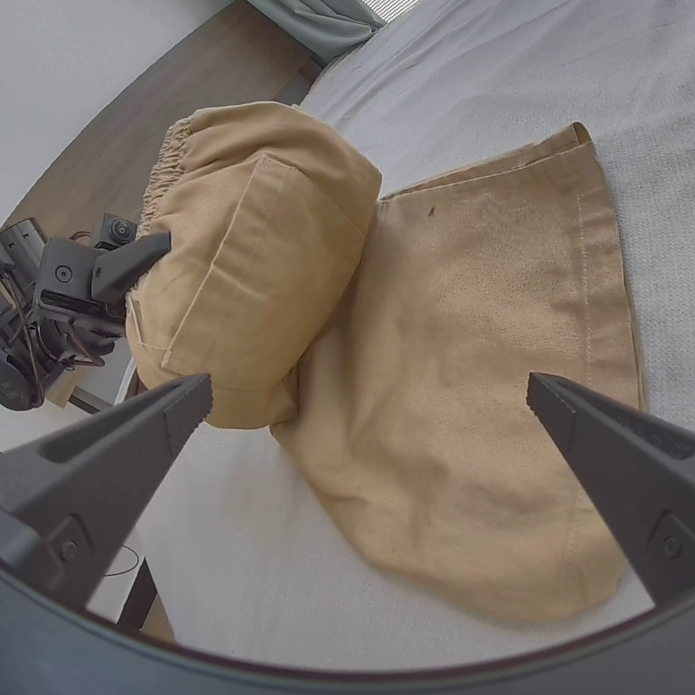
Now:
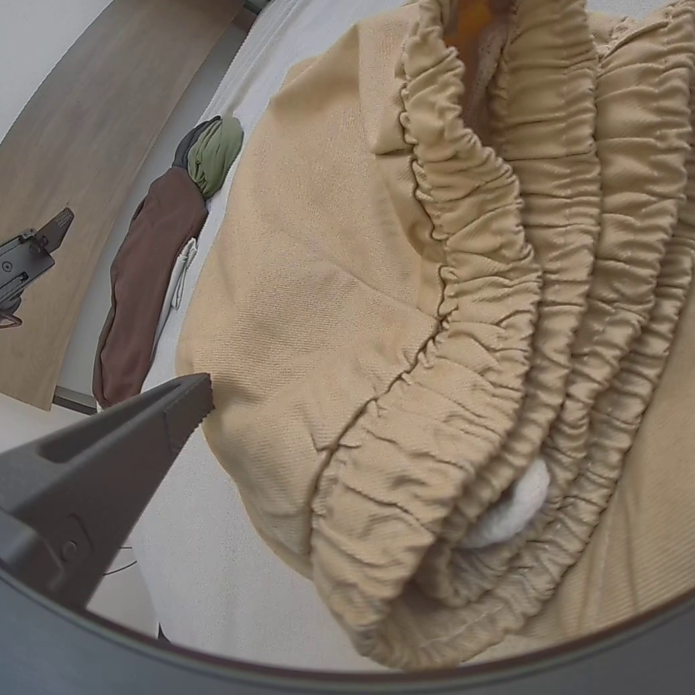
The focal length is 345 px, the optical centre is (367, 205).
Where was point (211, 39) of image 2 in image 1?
[277, 85]
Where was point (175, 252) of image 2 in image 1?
hidden
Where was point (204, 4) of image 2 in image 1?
[274, 50]
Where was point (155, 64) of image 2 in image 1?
[221, 101]
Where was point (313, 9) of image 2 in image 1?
[385, 99]
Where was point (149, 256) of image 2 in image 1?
hidden
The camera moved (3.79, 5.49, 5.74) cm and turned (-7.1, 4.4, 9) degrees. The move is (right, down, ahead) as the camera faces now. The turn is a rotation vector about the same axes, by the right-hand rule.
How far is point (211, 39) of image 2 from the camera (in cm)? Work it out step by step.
Same point in image 1: (277, 85)
Lens distortion: too large to triangulate
Depth ≈ 110.6 cm
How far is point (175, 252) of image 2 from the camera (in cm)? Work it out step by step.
Same point in image 1: hidden, so can't triangulate
Depth ≈ 39.5 cm
